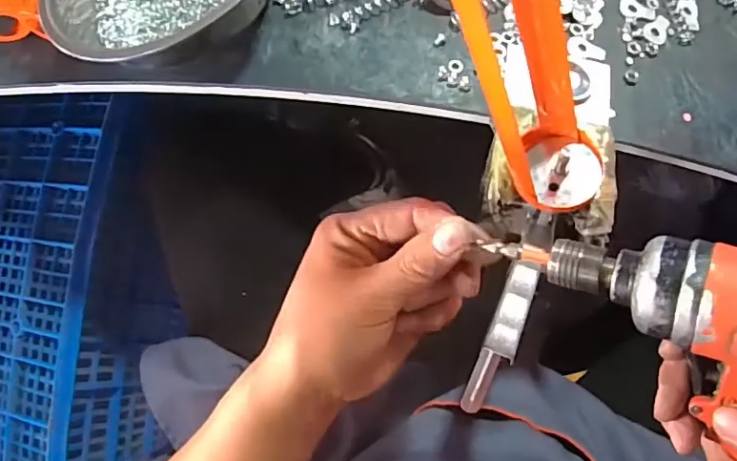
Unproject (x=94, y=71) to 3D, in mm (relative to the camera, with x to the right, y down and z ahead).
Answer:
(-211, -131, 411)

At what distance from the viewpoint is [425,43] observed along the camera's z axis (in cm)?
39.9

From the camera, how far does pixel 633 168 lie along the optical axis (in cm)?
88.8

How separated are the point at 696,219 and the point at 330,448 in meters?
0.738

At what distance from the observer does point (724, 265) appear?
6.89 inches

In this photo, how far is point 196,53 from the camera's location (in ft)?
1.292

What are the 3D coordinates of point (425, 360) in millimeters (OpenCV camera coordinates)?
(50, 114, 504)

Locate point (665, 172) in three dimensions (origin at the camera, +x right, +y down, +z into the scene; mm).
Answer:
(482, -110, 875)

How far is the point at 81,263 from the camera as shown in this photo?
0.591 m

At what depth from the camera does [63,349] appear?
1.874 ft

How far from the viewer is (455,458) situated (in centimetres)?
34.4

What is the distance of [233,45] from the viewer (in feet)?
1.313

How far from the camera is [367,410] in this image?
44.4 cm
